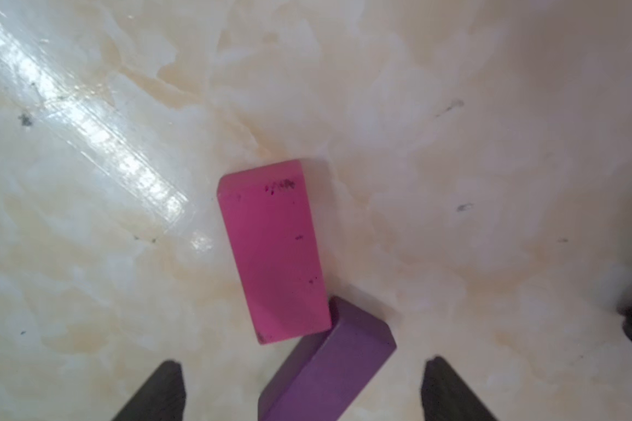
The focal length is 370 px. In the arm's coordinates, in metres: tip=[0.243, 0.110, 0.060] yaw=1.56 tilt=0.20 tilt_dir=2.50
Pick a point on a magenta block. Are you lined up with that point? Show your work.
Magenta block: pixel (276, 252)
Where the gripper would land: (286, 290)
Gap right in the image ≈ -0.004 m
Gap up in the image ≈ 0.014 m
Image right, in the arm's axes = (cos(yaw), sin(yaw)) = (cos(1.56), sin(1.56)) = (0.011, 1.000)
Image up, in the arm's axes = (-sin(yaw), cos(yaw)) = (-1.000, 0.011)
Move = gap right × image right + gap up × image up = -0.004 × (0.011, 1.000) + 0.014 × (-1.000, 0.011) = (-0.014, -0.004) m
Goal = tip + move = (0.243, 0.110) + (-0.014, -0.004) = (0.229, 0.106) m
Distance to move = √((-0.014)² + (-0.004)²) = 0.015 m
Lined up (within 0.02 m)? 0.015 < 0.02, so yes
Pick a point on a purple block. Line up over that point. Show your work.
Purple block: pixel (324, 373)
Where the gripper would land: (286, 290)
Gap right in the image ≈ 0.015 m
Gap up in the image ≈ -0.039 m
Image right, in the arm's axes = (cos(yaw), sin(yaw)) = (cos(1.56), sin(1.56)) = (0.011, 1.000)
Image up, in the arm's axes = (-sin(yaw), cos(yaw)) = (-1.000, 0.011)
Move = gap right × image right + gap up × image up = 0.015 × (0.011, 1.000) + (-0.039) × (-1.000, 0.011) = (0.039, 0.015) m
Goal = tip + move = (0.243, 0.110) + (0.039, 0.015) = (0.282, 0.125) m
Distance to move = √(0.039² + 0.015²) = 0.042 m
Lined up before moving (within 0.02 m)? 0.042 ≥ 0.02, so no
